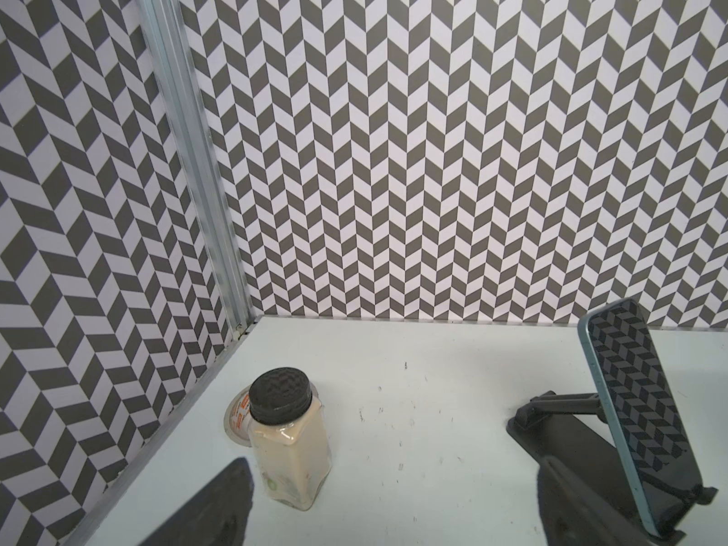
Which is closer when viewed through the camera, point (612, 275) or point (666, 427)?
point (666, 427)

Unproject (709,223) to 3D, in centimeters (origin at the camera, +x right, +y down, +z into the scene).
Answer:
(47.9, -6.8, 39.1)

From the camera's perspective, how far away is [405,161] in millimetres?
429

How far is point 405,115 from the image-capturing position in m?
0.41

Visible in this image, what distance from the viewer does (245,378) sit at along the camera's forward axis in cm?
38.7

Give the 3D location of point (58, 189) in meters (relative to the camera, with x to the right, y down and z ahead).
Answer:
(-0.262, -0.065, 0.298)

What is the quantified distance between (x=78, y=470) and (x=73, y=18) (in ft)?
1.26

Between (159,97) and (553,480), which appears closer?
(553,480)

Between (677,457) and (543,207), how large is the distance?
310 mm

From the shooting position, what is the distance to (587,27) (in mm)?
342

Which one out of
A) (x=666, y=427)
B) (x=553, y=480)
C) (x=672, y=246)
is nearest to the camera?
(x=553, y=480)

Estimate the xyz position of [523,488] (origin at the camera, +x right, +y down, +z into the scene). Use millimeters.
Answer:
(140, 177, 245)

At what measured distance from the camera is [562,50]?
0.35m

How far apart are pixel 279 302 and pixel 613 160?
0.54 metres

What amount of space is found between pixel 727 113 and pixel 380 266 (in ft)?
1.52

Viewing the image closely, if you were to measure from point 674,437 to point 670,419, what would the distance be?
0.040ft

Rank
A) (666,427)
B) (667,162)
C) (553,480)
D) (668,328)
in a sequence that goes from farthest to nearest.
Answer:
(668,328)
(667,162)
(666,427)
(553,480)

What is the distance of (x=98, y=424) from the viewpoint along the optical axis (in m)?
0.32

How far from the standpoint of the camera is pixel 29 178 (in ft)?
0.91

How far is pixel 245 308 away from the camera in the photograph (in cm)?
54.3

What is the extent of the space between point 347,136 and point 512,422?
383 mm

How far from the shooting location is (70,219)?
306mm

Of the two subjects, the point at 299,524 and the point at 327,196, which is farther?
the point at 327,196
